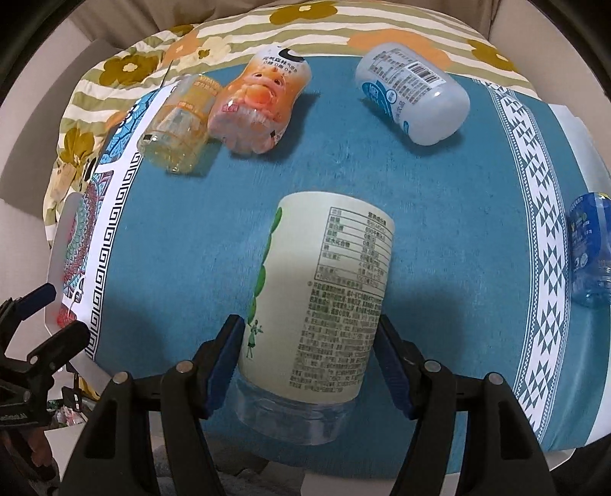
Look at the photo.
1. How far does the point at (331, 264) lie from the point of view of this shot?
86 millimetres
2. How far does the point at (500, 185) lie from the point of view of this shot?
138 millimetres
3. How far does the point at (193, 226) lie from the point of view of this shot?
173 millimetres
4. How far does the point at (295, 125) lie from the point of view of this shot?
176 millimetres
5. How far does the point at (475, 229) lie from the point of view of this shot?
137 millimetres
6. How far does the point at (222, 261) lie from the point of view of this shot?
162 millimetres
